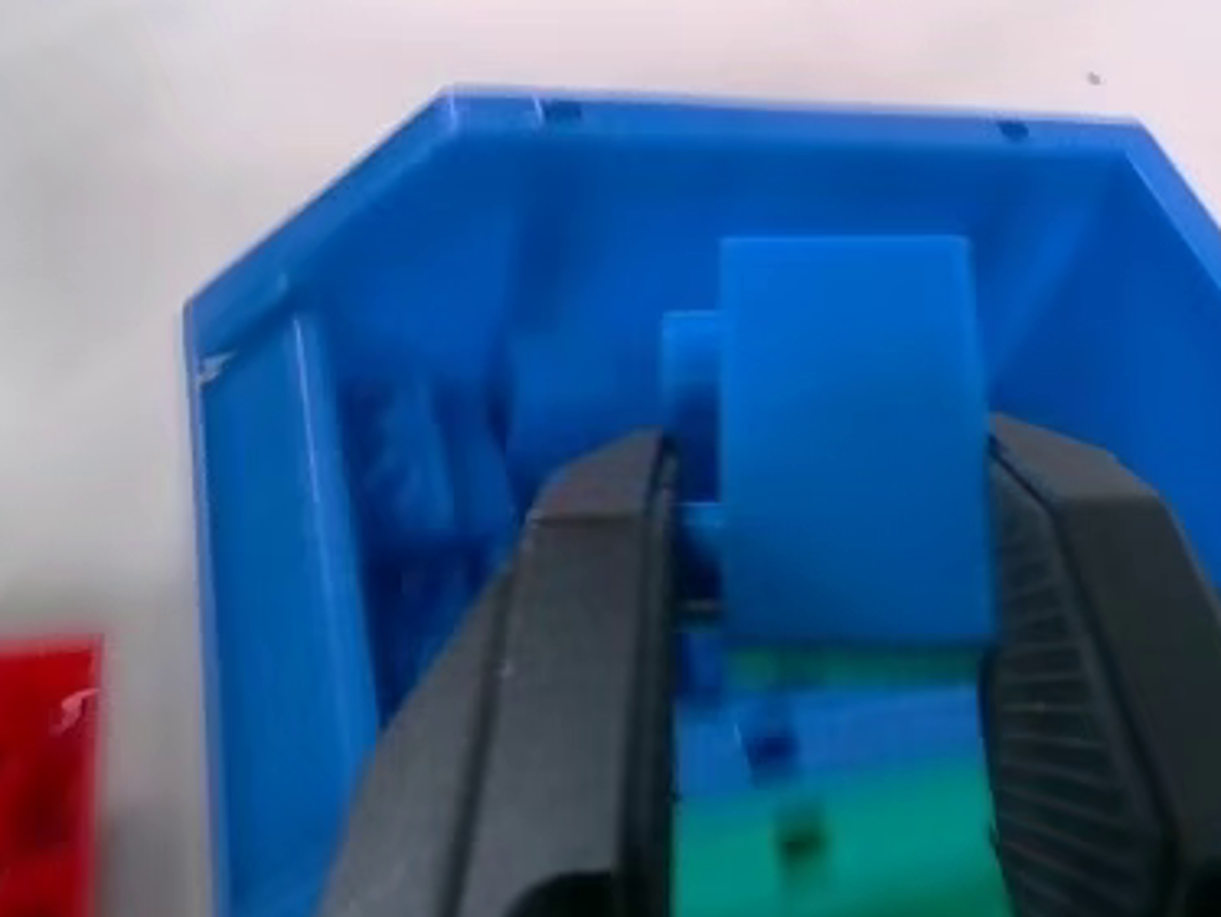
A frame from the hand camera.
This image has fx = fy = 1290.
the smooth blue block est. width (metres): 0.018
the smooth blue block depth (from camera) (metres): 0.088
